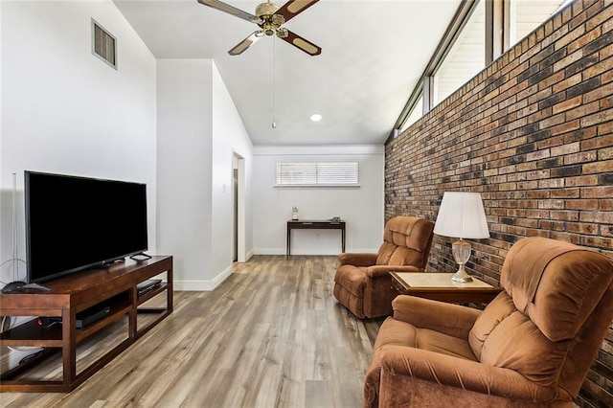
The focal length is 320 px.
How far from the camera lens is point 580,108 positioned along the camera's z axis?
5.57 ft

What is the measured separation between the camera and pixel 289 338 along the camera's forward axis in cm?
271

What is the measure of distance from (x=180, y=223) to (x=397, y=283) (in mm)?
2872

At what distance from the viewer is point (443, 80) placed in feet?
12.7

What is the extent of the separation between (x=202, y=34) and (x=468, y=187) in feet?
10.7

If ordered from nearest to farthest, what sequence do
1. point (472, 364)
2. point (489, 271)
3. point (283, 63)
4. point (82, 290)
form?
point (472, 364), point (82, 290), point (489, 271), point (283, 63)

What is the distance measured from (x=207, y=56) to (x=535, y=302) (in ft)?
13.6

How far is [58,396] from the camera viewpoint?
1898 mm

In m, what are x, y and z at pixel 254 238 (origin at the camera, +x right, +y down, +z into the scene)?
(-1.09, 0.71, 6.70)

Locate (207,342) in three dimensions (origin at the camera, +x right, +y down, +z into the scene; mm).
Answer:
(-815, 1139, 2629)

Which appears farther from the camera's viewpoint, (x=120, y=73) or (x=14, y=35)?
(x=120, y=73)

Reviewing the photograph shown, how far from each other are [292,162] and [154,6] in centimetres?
386

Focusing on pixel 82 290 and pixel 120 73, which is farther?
pixel 120 73

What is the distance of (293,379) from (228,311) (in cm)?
146

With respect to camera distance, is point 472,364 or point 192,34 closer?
point 472,364

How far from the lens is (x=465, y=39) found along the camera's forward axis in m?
3.33

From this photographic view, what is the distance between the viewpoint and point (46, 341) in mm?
1955

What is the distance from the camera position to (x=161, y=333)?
2797 mm

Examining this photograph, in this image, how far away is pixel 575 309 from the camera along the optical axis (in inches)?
45.5

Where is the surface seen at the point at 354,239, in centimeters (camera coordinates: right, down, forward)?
(101, 75, 664)

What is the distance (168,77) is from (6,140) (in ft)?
7.65

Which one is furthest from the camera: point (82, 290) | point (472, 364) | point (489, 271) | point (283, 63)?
point (283, 63)

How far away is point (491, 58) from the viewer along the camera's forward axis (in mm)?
2656
